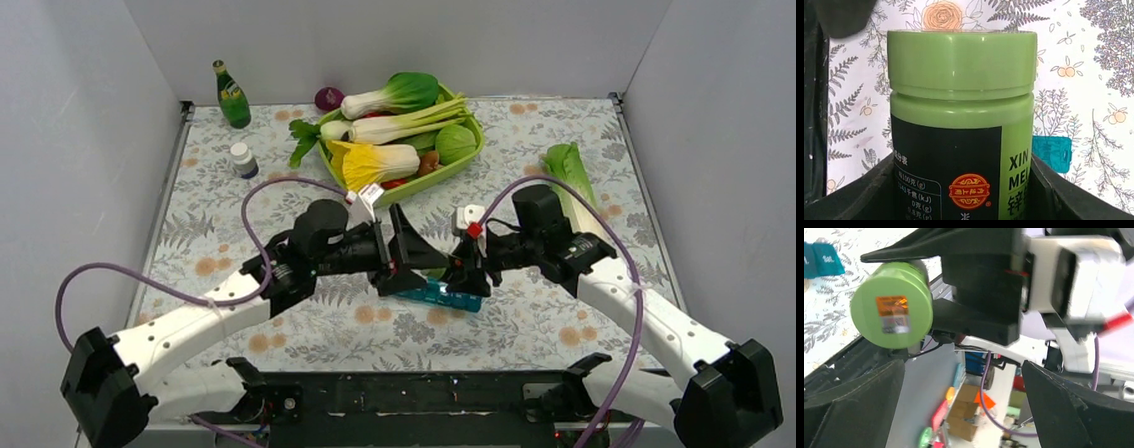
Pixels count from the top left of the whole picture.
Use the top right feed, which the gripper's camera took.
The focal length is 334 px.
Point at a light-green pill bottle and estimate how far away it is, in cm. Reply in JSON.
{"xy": [962, 162], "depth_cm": 9.7}
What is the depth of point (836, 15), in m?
0.112
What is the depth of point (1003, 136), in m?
0.098
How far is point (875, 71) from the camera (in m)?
0.318
